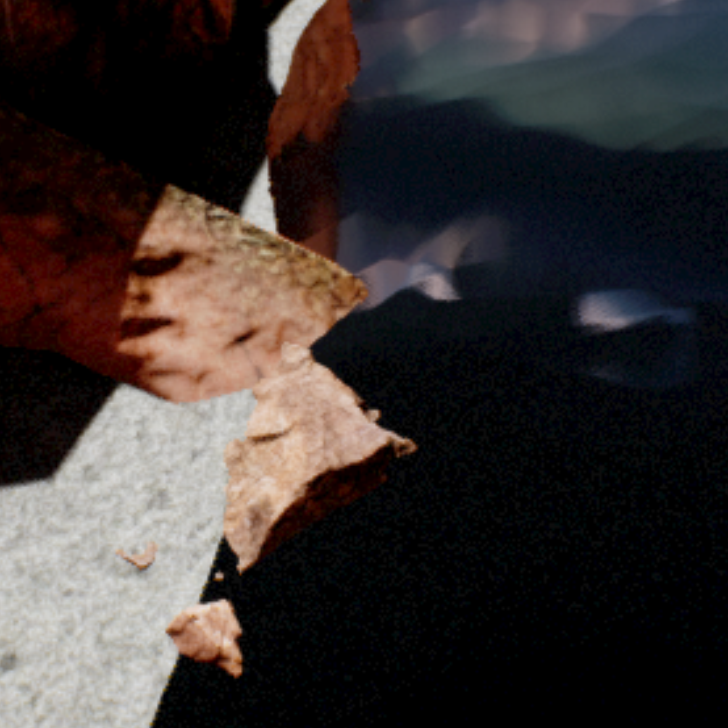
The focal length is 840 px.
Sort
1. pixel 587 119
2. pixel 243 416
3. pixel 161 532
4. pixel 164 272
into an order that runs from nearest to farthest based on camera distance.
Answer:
pixel 161 532 < pixel 243 416 < pixel 164 272 < pixel 587 119

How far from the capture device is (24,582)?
26.8ft

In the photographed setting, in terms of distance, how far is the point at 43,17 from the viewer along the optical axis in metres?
15.6

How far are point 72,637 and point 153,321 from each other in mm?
4380

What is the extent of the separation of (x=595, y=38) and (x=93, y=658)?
15.9 m

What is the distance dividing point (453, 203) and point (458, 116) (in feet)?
10.4

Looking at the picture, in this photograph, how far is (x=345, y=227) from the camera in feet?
45.3

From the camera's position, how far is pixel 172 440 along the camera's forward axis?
997cm

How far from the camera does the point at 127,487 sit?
9.30 meters

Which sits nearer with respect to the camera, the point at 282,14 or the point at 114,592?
the point at 114,592

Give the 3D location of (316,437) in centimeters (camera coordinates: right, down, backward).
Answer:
(-61, 82, -963)

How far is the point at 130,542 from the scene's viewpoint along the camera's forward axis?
8.83 metres

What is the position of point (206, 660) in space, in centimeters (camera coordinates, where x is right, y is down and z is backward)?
(-155, 282, -799)

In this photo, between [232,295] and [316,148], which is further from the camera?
[316,148]

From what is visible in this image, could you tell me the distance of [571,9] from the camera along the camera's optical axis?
19758 mm

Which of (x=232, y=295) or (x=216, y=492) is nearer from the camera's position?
(x=216, y=492)

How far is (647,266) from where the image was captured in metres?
12.1

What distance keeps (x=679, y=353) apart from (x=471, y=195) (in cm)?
463

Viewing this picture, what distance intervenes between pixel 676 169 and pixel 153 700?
10922 millimetres

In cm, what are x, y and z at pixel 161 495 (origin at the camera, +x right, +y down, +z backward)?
(-234, 150, -937)

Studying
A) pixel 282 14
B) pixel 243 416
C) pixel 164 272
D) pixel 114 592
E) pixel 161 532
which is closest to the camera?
pixel 114 592

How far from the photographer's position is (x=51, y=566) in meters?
8.36

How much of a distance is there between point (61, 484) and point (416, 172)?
339 inches
